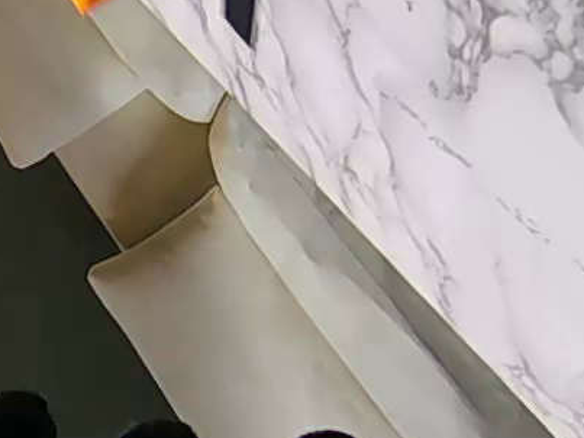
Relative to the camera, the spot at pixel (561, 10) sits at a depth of 25.1 centimeters.
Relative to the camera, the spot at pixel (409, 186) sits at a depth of 39.7 centimeters.
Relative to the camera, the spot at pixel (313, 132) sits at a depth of 45.3 centimeters.
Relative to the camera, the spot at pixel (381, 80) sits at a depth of 35.7 centimeters.
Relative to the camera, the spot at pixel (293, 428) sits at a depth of 65.8 centimeters.
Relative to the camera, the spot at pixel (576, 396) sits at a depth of 38.8 centimeters.
